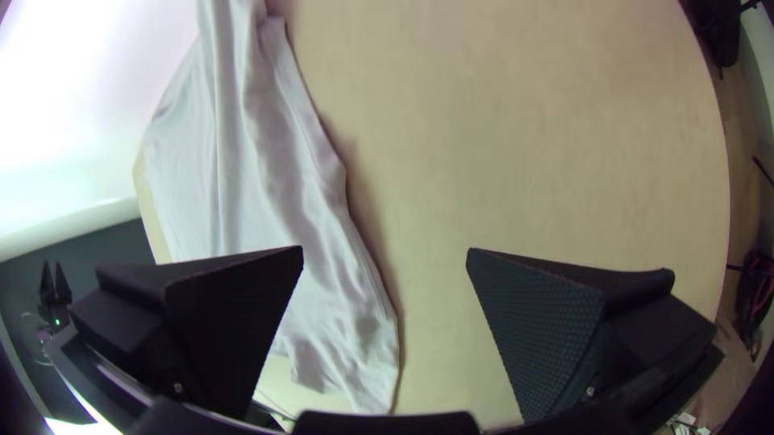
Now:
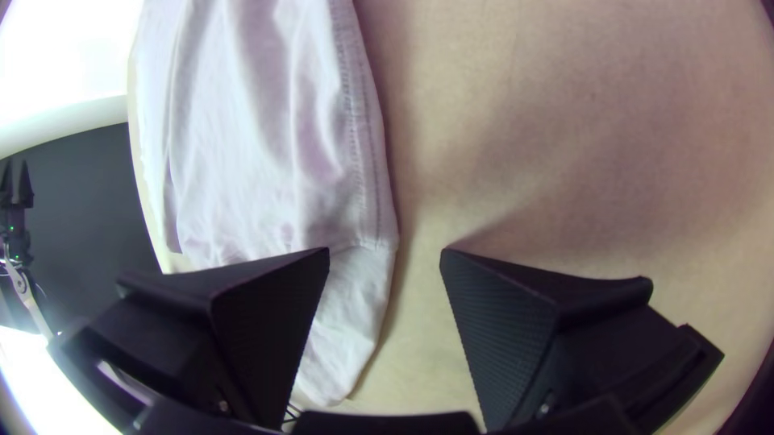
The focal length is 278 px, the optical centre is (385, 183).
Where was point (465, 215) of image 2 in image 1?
[423, 302]
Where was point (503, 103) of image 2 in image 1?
[428, 259]
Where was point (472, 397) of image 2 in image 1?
[459, 387]
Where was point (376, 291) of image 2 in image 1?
[392, 343]
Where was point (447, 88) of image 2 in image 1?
[403, 254]
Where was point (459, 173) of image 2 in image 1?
[416, 287]
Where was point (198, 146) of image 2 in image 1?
hidden
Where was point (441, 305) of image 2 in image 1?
[424, 341]
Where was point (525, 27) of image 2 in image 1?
[432, 225]
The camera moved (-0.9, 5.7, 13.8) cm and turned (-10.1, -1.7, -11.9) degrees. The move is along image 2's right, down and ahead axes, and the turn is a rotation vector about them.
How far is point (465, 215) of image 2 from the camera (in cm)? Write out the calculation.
Same point in image 1: (423, 302)
Lens distortion: too large to triangulate
Depth ≈ 10.5 cm
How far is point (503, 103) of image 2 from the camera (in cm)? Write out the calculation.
Same point in image 1: (428, 259)
Lens distortion: too large to triangulate
Depth ≈ 8.8 cm
